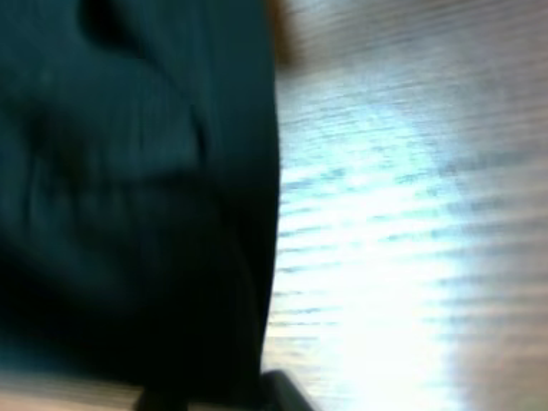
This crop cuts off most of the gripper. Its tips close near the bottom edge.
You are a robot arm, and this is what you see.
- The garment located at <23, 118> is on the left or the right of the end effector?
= left
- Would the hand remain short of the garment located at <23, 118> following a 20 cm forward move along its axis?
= no
